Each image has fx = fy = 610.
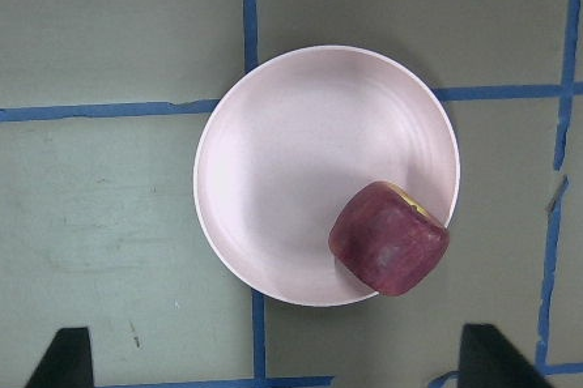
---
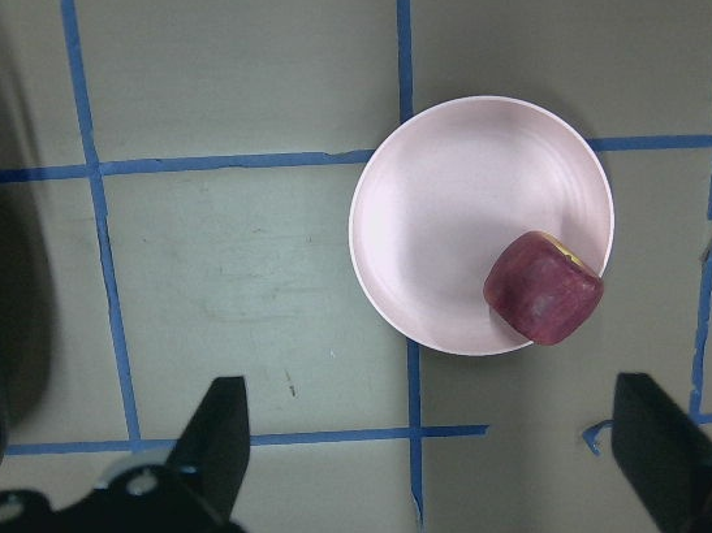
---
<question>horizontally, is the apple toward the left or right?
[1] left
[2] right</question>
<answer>2</answer>
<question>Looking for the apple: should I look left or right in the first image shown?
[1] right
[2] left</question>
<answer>1</answer>
